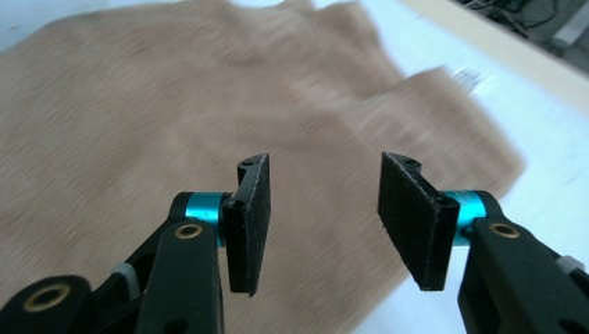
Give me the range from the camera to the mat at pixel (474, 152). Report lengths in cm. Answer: Roughly 22 cm
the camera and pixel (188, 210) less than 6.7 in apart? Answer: Yes
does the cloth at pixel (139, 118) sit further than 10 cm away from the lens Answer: Yes
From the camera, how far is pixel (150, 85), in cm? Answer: Roughly 27 cm
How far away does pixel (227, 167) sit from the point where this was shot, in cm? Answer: Roughly 23 cm
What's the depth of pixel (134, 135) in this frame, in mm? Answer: Roughly 245 mm
